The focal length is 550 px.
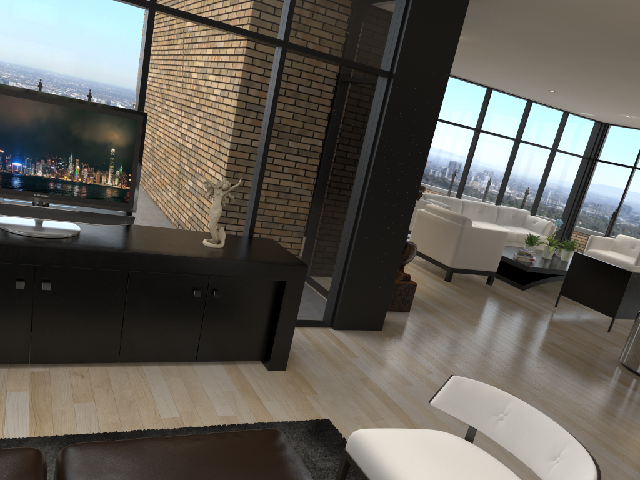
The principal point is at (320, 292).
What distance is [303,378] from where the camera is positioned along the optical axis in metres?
3.63

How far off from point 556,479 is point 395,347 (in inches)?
97.5

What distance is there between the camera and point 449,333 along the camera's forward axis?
17.0ft

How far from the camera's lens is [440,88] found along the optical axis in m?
4.22

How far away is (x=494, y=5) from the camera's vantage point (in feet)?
14.2

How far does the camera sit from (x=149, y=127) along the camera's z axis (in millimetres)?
3507

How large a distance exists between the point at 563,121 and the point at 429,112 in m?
7.37

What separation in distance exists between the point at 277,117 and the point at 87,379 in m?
2.13

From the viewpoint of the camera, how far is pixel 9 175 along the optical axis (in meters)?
2.84

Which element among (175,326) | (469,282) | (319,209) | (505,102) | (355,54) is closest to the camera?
(175,326)

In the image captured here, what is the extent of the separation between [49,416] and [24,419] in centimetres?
11

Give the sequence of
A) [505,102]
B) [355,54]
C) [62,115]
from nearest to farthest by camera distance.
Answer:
[62,115], [355,54], [505,102]

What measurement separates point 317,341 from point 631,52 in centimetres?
375

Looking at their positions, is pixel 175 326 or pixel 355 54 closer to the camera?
pixel 175 326

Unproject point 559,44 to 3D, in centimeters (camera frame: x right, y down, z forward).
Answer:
(222, -231, 512)

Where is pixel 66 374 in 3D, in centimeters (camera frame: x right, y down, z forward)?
(-140, 45, 305)

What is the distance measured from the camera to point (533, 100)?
9.81 meters

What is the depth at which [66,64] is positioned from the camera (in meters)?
3.19

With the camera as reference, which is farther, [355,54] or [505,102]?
[505,102]

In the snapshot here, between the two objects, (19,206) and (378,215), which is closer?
(19,206)

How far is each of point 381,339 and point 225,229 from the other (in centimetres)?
161

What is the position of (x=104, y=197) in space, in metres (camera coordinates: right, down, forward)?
(-1.21, -0.53, 3.08)

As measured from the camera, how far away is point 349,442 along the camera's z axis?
2.34 metres
